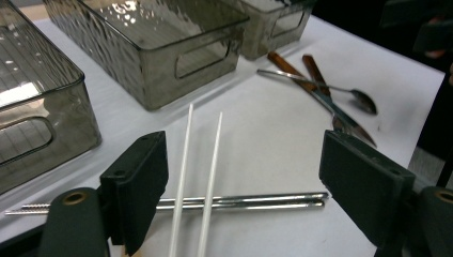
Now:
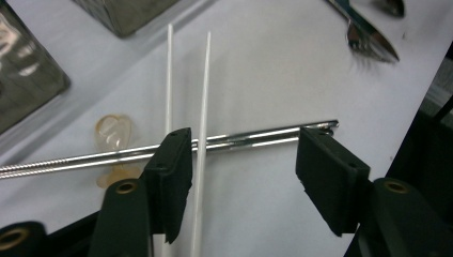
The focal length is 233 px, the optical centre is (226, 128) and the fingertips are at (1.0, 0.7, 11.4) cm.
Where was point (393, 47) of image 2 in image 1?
[371, 137]
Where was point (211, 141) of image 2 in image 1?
[216, 201]
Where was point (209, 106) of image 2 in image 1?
[216, 171]
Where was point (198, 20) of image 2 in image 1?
[211, 103]
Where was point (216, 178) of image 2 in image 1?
[217, 236]
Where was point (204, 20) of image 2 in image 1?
[216, 104]
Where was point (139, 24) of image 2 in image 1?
[165, 102]
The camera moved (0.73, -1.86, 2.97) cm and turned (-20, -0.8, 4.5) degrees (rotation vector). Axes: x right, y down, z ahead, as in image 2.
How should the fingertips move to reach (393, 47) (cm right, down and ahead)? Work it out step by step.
In image 1: (371, 137)
Lens distortion: small
Corrected for the turn = (371, 137) rotated by (20, 0.8, -4.5) degrees = (381, 40)
Shift in x = 381 − 393 = -12 px
Pixels from centre = 381 − 226 = 155 px
Depth = (focal length × move right − pixels from centre × move ahead) ÷ shift = (233 × 0.73 − 155 × 2.97) ÷ (-12) = (170.09 − 460.35) ÷ (-12) = -290.26 ÷ (-12) = 24.2 cm
Right of the camera ≈ 17.6 cm
Down from the camera ≈ -8.5 cm
Offset = (right, down, depth) − fingertips = (17.6, -8.5, 24.2) − (1.0, 0.7, 11.4) = (16.6, -9.2, 12.8) cm
If I closed now, would that point be between the fingertips? no
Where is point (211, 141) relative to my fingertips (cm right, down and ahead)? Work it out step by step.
In image 1: (216, 201)
Lens distortion: small
Corrected for the turn = (216, 201) rotated by (20, 0.8, -4.5) degrees = (222, 118)
Shift in y = 118 − 141 = -23 px
Pixels from centre = 118 − 128 = -10 px
Depth = (focal length × move down − pixels from centre × move ahead) ÷ shift = (233 × (-1.86) − (-10) × 2.97) ÷ (-23) = (-433.38 − (-29.7)) ÷ (-23) = -403.68 ÷ (-23) = 17.6 cm
Right of the camera = (x − centre x) × depth ÷ focal length = (211 − 226) × 17.6 ÷ 233 = -1.1 cm
Down from the camera = (y − centre y) × depth ÷ focal length = (141 − 128) × 17.6 ÷ 233 = 1.0 cm
Offset = (right, down, depth) − fingertips = (-1.1, 1.0, 17.6) − (1.0, 0.7, 11.4) = (-2.1, 0.3, 6.2) cm
If I closed now, would that point be between the fingertips? no
